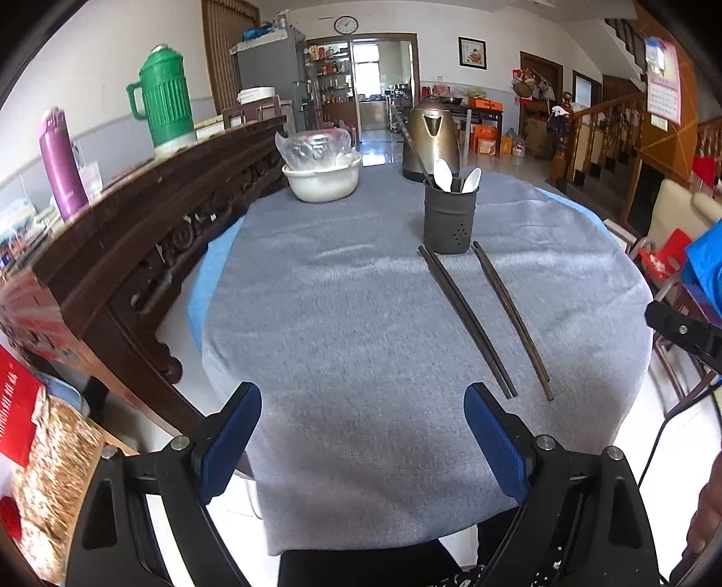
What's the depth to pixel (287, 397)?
I'd say 24.9 centimetres.
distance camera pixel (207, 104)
About 162.2 centimetres.
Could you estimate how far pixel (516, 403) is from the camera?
I'd say 22.0 centimetres.
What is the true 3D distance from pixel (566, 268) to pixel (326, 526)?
That's roughly 47.1 centimetres.
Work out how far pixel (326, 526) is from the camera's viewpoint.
16.3 centimetres.
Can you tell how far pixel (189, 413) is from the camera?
Approximately 40.9 centimetres.
